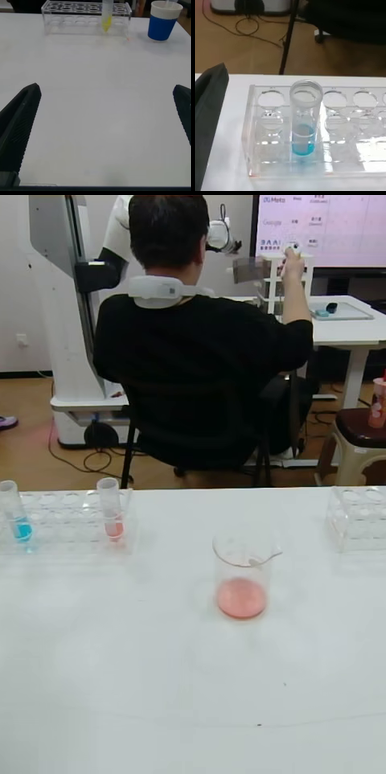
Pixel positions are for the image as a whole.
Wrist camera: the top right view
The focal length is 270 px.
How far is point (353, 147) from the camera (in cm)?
33.5
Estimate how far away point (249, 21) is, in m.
1.870
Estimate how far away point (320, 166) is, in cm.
32.4
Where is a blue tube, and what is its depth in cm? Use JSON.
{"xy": [303, 120], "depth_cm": 25.9}
